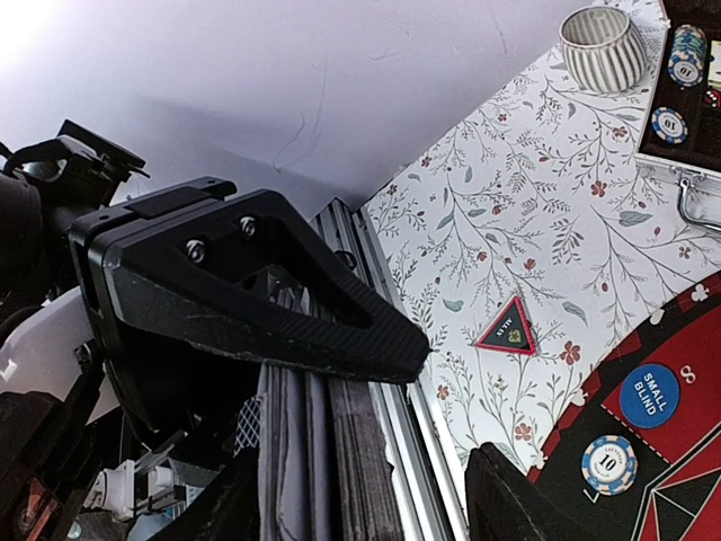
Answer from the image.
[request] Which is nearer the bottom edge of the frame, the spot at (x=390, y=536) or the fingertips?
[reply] The spot at (x=390, y=536)
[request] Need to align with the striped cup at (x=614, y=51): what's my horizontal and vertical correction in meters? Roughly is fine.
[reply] Right 0.25 m, up 0.16 m
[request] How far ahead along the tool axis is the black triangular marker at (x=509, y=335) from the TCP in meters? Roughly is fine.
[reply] ~0.21 m
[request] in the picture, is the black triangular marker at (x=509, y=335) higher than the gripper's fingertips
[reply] Yes
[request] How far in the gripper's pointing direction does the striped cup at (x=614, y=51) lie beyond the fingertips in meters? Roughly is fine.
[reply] ~0.29 m
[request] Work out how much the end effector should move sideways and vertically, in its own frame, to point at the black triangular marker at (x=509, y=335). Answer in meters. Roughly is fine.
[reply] Right 0.14 m, down 0.11 m
